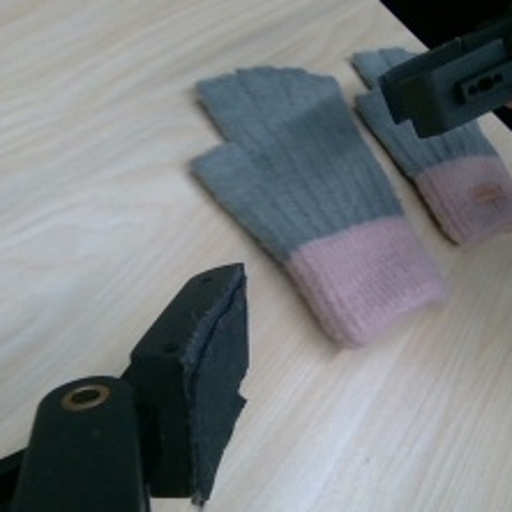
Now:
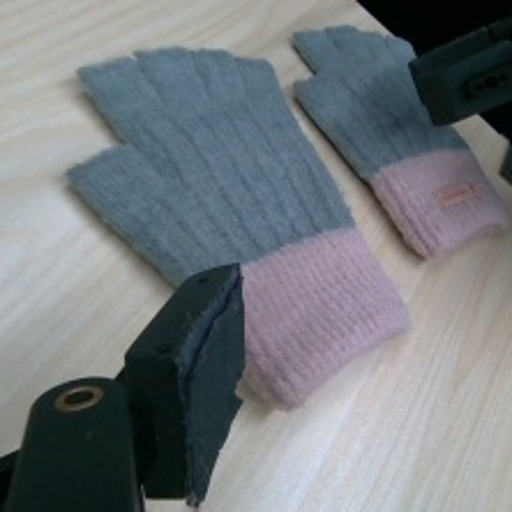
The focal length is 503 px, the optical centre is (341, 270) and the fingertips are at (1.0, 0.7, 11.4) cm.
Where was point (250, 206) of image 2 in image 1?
[324, 194]
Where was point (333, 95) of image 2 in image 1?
[385, 107]
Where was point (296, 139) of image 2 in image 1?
[357, 142]
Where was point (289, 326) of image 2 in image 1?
[356, 286]
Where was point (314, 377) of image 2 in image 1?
[375, 324]
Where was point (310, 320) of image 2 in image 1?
[371, 283]
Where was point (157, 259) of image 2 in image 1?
[257, 230]
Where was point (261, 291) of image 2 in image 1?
[336, 259]
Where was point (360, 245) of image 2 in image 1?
[408, 230]
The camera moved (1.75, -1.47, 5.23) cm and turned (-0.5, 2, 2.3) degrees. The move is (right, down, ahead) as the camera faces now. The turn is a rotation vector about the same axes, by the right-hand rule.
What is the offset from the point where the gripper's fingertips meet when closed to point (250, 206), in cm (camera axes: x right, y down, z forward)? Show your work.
Match in image 1: (324, 194)
Lens distortion: small
With the camera's turn undone = (324, 194) rotated by (0.5, -2, -2.3) degrees = (303, 190)
Shift in x = 303 - 250 = 53 px
Pixels from centre = 303 - 341 = -38 px
Depth = (focal length × move right - pixels from centre × move ahead) / shift = (503 × 1.75 - (-38) × 5.23) / 53 = (880.25 - (-198.74)) / 53 = 1078.99 / 53 = 20.4 cm
Right of the camera = (x - centre x) × depth / focal length = (250 - 341) × 20.4 / 503 = -3.7 cm
Down from the camera = (y - centre y) × depth / focal length = (206 - 270) × 20.4 / 503 = -2.6 cm
Offset = (right, down, depth) - fingertips = (-3.7, -2.6, 20.4) - (1.0, 0.7, 11.4) = (-4.7, -3.3, 9.0) cm
Between the fingers? no
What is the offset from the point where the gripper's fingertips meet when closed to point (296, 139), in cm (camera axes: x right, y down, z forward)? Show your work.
Match in image 1: (357, 142)
Lens distortion: small
With the camera's turn undone = (357, 142) rotated by (0.5, -2, -2.3) degrees = (334, 137)
Shift in x = 334 - 296 = 38 px
Pixels from centre = 334 - 341 = -7 px
Depth = (focal length × move right - pixels from centre × move ahead) / shift = (503 × 1.75 - (-7) × 5.23) / 38 = (880.25 - (-36.61)) / 38 = 916.86 / 38 = 24.1 cm
Right of the camera = (x - centre x) × depth / focal length = (296 - 341) × 24.1 / 503 = -2.2 cm
Down from the camera = (y - centre y) × depth / focal length = (139 - 270) × 24.1 / 503 = -6.3 cm
Offset = (right, down, depth) - fingertips = (-2.2, -6.3, 24.1) - (1.0, 0.7, 11.4) = (-3.2, -7.0, 12.7) cm
Between the fingers? no
